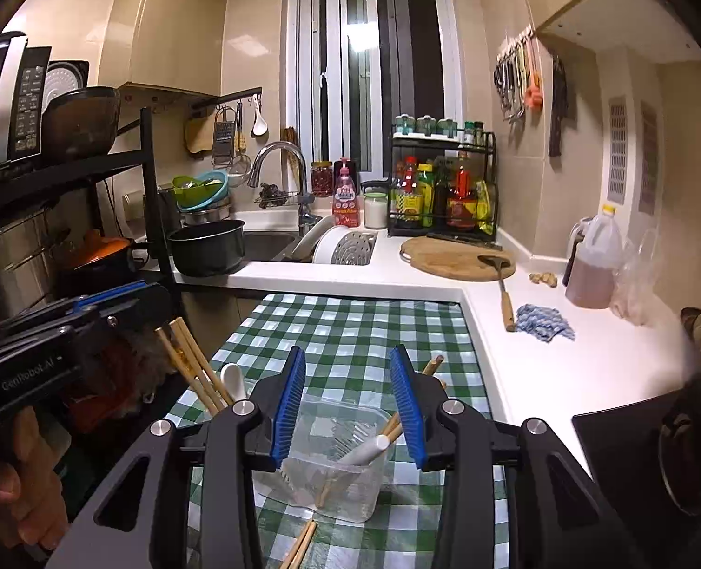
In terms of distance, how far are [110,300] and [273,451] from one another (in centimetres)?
11.1

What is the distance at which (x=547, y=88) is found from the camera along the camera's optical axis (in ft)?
1.521

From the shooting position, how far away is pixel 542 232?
63.5 cm

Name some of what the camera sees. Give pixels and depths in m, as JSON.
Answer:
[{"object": "white spoon", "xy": [363, 452], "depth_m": 0.166}, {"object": "white countertop", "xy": [556, 351], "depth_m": 0.390}]

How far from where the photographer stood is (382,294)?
0.668 metres

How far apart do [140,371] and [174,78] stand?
3.493 ft

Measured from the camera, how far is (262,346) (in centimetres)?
52.2

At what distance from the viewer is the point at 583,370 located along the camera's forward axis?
336 millimetres

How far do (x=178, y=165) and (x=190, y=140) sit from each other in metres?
0.135

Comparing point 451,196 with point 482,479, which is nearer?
point 482,479

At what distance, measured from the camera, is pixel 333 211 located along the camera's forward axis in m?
1.125

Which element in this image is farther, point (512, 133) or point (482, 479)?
point (512, 133)

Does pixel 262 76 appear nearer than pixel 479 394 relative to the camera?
No

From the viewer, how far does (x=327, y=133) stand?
1168 millimetres

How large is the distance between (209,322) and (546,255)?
1.017m

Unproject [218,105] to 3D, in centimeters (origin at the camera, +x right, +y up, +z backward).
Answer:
(-61.8, 84.7, -104.5)

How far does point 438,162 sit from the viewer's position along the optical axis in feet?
3.215

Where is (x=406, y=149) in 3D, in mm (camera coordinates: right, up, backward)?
(211, 500, -964)
